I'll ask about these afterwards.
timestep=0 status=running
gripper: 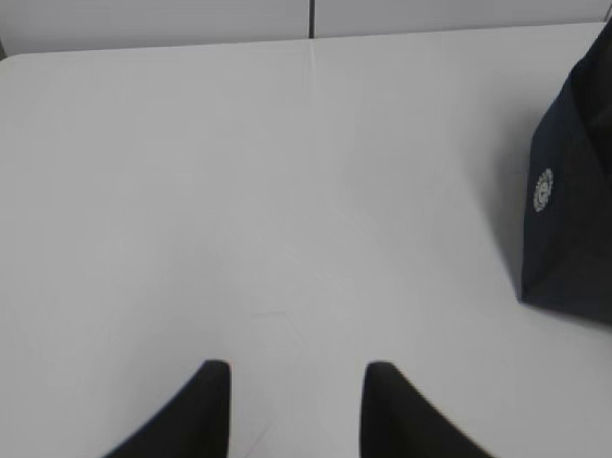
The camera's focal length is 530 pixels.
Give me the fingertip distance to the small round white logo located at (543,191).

approx 366 mm

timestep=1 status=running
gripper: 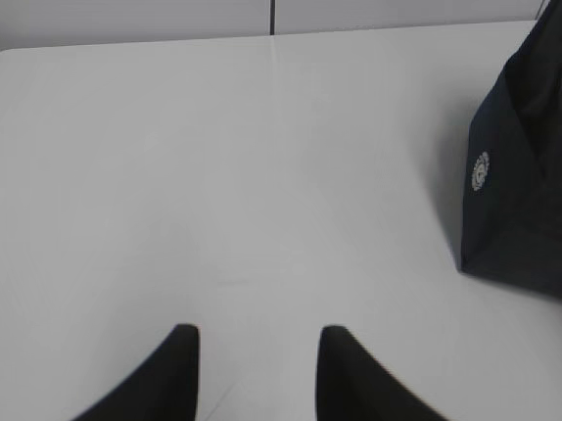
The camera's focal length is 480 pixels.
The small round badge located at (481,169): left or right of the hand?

Pretty sure it's right.

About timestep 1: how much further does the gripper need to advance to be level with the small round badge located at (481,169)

309 mm along the approach axis.

